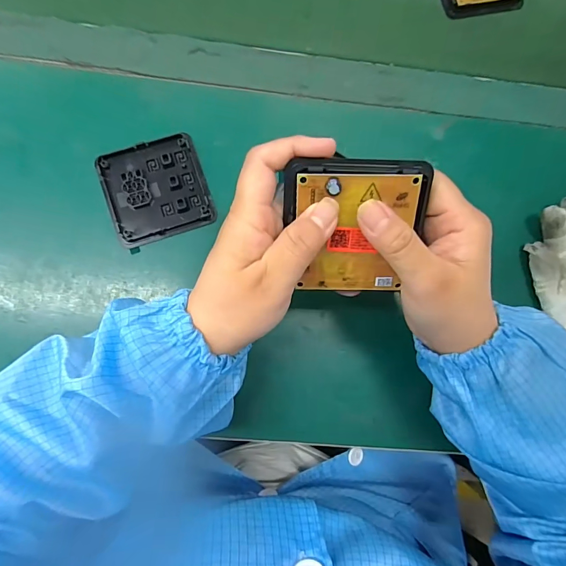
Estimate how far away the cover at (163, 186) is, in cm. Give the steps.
Endpoints: (139, 144), (170, 236)
True span ≈ 8.1 cm
Span in pixels = √((170 − 139)² + (236 − 144)²) = 97 px
Focal length ≈ 380 px
Depth = focal length × true span / span in pixels = 380 × 8.1 / 97 = 31.7 cm
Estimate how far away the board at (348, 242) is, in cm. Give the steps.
Endpoints: (282, 219), (425, 219)
True span ≈ 8.3 cm
Span in pixels = 425 − 282 = 143 px
Depth = focal length × true span / span in pixels = 380 × 8.3 / 143 = 22.1 cm
